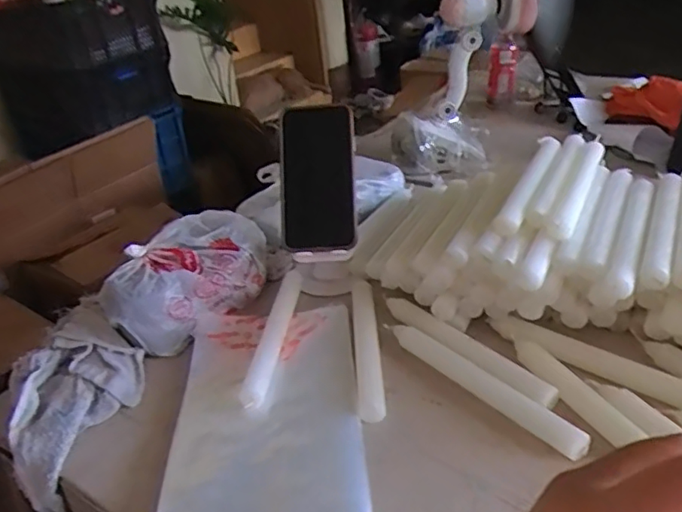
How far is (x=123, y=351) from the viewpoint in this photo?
58.7 centimetres

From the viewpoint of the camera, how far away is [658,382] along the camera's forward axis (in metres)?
0.474

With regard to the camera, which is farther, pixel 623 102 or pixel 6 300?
pixel 6 300

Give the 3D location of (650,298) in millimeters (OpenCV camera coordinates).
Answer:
(278, 38, 527)

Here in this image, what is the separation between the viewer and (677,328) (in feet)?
1.628

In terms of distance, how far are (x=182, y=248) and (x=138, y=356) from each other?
0.124 metres

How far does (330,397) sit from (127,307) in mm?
225

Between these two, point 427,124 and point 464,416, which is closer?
point 464,416

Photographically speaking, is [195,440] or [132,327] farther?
[132,327]

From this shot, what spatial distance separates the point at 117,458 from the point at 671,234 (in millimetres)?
523

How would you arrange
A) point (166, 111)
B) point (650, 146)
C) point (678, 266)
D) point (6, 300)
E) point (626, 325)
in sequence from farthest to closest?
point (166, 111) → point (6, 300) → point (650, 146) → point (626, 325) → point (678, 266)

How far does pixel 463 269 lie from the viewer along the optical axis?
552 mm

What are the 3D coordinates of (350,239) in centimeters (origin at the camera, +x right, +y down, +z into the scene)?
(1.0, -1.7, 62.2)

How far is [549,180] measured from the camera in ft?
1.977

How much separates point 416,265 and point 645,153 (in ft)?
1.674

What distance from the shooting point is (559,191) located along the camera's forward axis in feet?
1.911

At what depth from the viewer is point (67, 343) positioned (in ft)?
1.947

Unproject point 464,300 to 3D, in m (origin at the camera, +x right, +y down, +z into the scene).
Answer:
(0.121, 0.044, 0.575)

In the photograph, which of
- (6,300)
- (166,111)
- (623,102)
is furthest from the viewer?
(166,111)

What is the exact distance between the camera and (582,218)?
21.64 inches

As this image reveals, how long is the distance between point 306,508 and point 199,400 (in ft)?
0.511

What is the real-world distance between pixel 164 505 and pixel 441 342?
27.9 cm

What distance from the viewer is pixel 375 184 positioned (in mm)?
795
